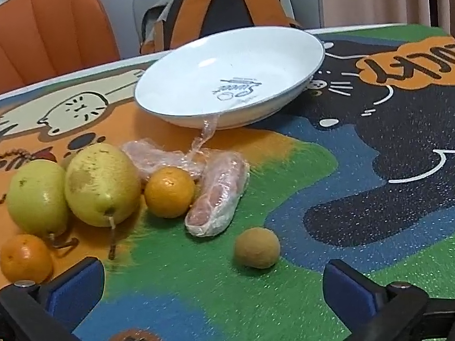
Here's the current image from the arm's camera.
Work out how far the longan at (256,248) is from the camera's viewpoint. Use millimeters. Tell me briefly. Maybe 232 millimetres.
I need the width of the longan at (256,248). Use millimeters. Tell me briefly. Best guess: 29 millimetres.
